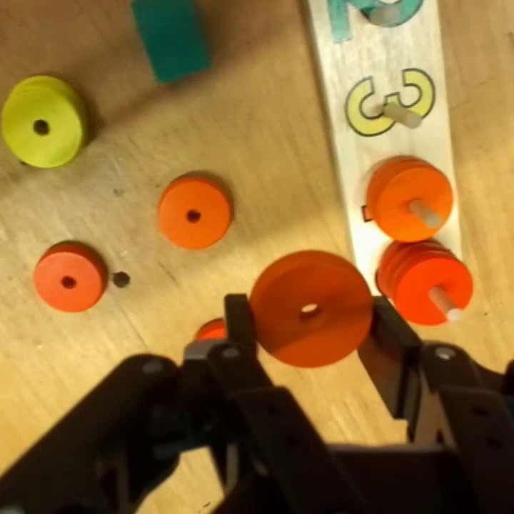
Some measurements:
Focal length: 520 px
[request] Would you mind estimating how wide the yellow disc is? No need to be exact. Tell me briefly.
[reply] About 0.04 meters across.
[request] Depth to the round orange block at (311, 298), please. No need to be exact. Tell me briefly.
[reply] Close to 0.16 meters.
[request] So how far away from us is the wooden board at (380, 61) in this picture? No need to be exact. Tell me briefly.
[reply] It's about 0.23 meters away.
